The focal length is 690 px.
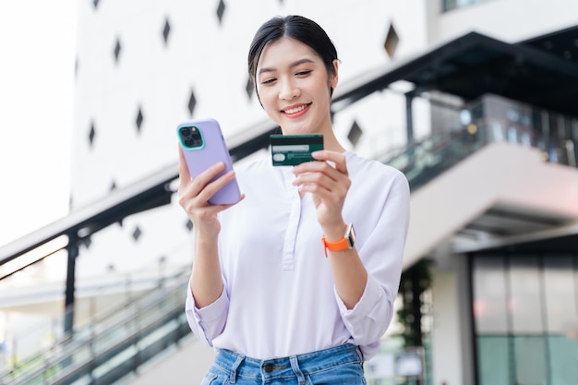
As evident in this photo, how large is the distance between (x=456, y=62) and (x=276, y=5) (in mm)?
4471

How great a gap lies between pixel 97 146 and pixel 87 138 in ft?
2.60

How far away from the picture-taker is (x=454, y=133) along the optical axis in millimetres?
10750

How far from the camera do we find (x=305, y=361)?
1.28 metres

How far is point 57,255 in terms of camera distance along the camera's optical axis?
3643 mm

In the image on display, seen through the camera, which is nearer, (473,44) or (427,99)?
(473,44)

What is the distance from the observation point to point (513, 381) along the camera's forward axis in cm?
1402

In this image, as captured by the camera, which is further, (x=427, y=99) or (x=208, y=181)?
(x=427, y=99)

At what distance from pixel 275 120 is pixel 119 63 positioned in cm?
1832

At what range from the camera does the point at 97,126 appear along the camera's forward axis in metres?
18.9

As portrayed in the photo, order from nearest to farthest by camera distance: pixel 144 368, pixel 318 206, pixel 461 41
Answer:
pixel 318 206, pixel 144 368, pixel 461 41

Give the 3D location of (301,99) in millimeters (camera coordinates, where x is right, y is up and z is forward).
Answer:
(26, 193, 1422)

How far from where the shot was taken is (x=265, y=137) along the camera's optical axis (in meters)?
4.80

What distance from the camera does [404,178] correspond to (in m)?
1.41

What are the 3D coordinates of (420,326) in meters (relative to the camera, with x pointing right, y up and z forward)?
(2.36, -2.40, 12.31)

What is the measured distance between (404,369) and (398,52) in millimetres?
6747

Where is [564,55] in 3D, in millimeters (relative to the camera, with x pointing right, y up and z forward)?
(5690, 2821, 14180)

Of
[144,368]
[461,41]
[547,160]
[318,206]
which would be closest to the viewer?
[318,206]

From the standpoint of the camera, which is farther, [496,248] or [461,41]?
[496,248]

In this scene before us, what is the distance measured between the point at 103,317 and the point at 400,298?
25.4ft

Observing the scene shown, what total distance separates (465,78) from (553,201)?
3.07 meters

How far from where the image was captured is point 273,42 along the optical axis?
1439 mm

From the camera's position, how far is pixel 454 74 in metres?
13.5
